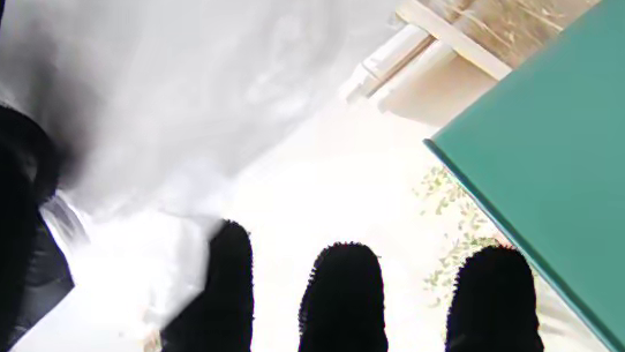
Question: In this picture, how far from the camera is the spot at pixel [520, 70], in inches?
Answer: 14.6

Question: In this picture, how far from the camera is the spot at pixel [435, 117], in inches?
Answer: 37.8

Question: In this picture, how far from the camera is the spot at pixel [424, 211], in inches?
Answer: 33.6

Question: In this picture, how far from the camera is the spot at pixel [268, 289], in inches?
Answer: 37.6

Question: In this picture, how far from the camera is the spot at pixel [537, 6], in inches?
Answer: 20.5

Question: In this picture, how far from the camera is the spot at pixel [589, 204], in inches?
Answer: 11.7

